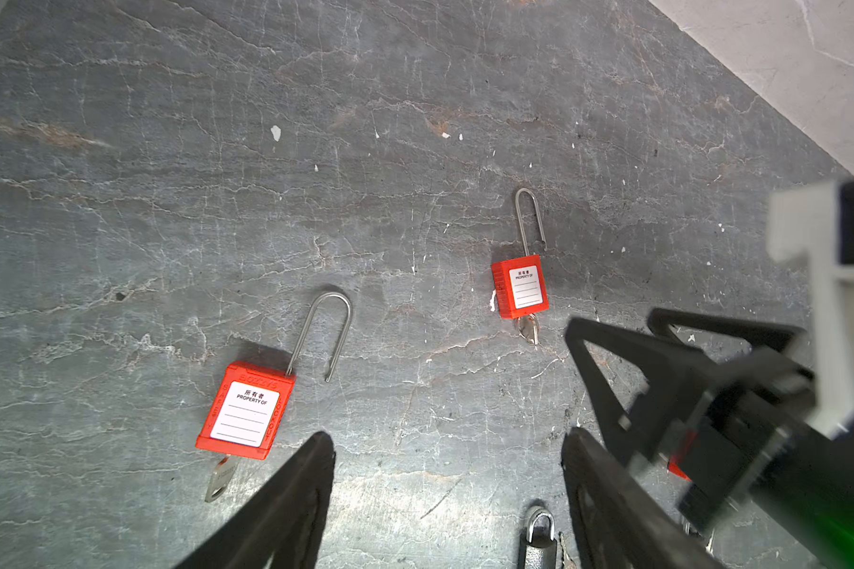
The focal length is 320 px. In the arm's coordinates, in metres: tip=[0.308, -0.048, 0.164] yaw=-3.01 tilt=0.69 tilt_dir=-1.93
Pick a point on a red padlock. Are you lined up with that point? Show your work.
Red padlock: pixel (518, 277)
Spot straight below the gripper: (372, 370)
Offset right in the image ≈ 0.114 m
Offset up in the image ≈ 0.067 m
Image right, in the arm's axes = (cos(yaw), sin(yaw)) = (cos(-3.01), sin(-3.01)) = (-0.991, -0.131)
Image up, in the arm's axes = (-sin(yaw), cos(yaw)) = (0.131, -0.991)
Move = offset right × image right + offset up × image up = 0.114 × (-0.991, -0.131) + 0.067 × (0.131, -0.991) = (-0.104, -0.081) m
New position = tip + move = (0.308, -0.048) + (-0.104, -0.081) = (0.204, -0.129) m
Length of the move = √((-0.104)² + (-0.081)²) = 0.132 m
Lined up (within 0.02 m)? 0.132 ≥ 0.02, so no
